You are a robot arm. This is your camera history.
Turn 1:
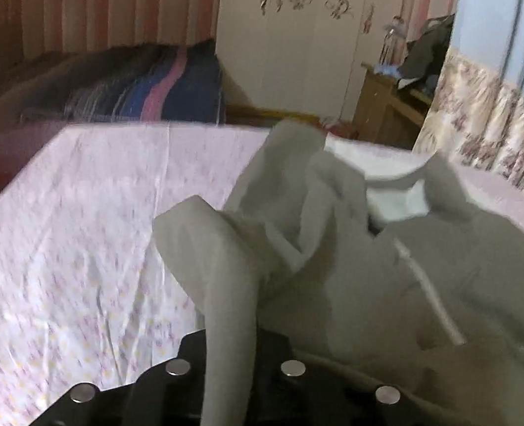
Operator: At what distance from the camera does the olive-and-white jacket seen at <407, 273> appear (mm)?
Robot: 217 mm
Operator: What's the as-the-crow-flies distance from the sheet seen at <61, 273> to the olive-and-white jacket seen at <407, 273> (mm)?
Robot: 279 mm
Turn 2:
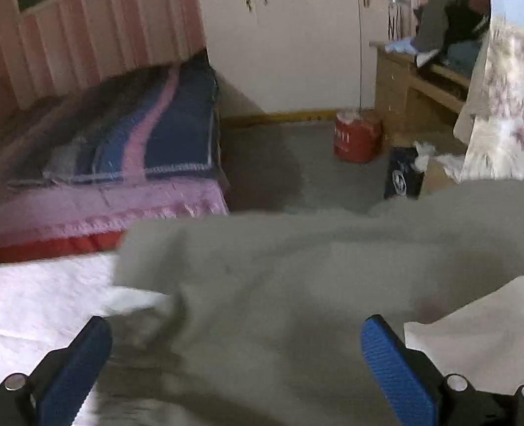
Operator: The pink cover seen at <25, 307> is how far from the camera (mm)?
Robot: 237 mm
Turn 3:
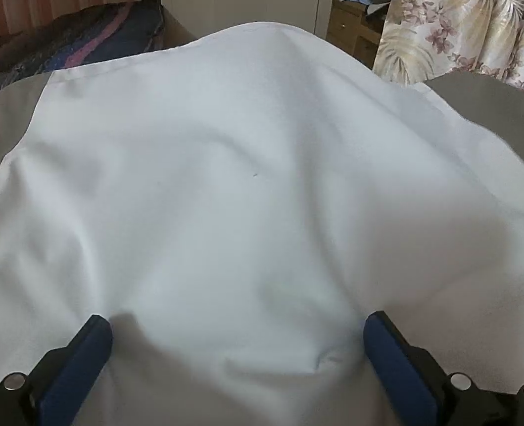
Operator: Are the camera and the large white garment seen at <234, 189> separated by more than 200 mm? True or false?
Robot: false
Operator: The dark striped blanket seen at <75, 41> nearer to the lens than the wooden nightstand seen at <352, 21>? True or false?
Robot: true
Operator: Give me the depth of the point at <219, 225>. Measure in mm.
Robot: 124 mm
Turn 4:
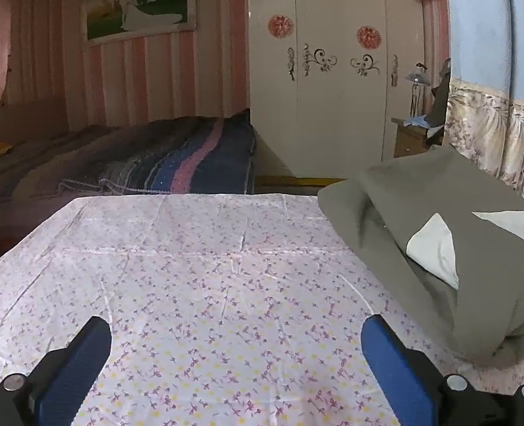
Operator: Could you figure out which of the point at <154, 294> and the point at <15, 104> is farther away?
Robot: the point at <15, 104>
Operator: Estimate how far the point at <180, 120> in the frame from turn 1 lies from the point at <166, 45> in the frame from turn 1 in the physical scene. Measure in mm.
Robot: 1944 mm
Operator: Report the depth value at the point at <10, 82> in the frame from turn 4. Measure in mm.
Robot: 1982 mm
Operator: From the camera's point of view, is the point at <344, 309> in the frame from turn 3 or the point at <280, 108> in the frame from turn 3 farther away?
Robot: the point at <280, 108> in the frame from turn 3
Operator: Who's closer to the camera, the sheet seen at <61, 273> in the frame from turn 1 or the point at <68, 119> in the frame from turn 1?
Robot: the sheet seen at <61, 273> in the frame from turn 1
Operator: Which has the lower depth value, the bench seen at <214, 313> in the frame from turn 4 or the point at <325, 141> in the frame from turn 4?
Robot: the bench seen at <214, 313> in the frame from turn 4
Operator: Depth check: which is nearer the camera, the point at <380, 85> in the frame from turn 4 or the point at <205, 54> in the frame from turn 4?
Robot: the point at <380, 85> in the frame from turn 4
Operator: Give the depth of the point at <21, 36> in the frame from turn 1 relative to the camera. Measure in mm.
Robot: 2072 mm
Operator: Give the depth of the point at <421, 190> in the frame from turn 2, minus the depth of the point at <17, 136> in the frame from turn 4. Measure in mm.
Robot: -916 mm
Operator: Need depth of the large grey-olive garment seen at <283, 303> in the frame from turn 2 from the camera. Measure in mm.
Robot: 204 mm
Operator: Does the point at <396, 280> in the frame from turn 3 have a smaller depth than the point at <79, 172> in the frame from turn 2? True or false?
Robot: true
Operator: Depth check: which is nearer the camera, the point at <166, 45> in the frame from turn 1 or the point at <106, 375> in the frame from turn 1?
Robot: the point at <106, 375> in the frame from turn 1
